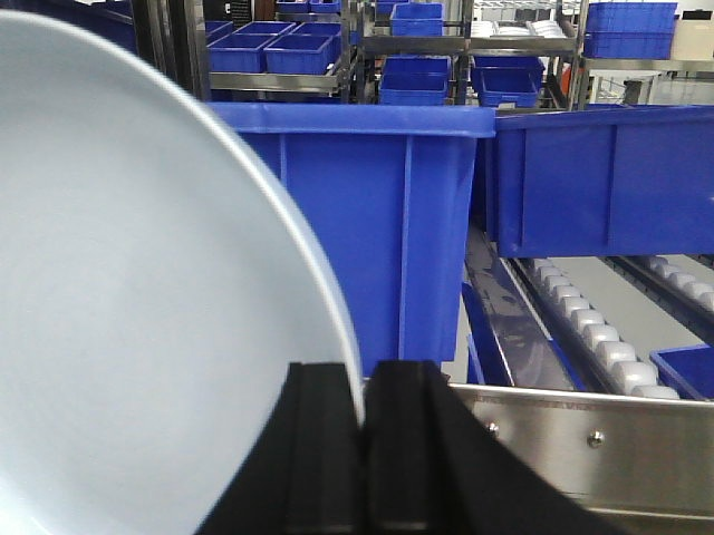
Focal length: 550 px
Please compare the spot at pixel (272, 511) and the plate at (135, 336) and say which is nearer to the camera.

It's the spot at pixel (272, 511).

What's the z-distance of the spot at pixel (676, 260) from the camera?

67.2 cm.

